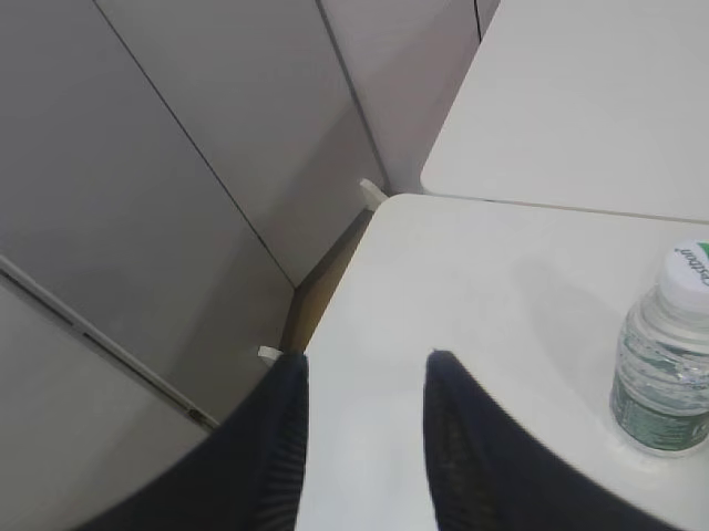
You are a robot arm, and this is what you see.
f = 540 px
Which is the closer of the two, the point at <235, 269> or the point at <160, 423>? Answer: point at <160, 423>
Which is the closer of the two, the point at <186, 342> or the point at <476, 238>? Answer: point at <476, 238>
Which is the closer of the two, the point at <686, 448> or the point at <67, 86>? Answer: point at <686, 448>
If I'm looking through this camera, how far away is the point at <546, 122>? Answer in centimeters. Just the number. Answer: 58.6
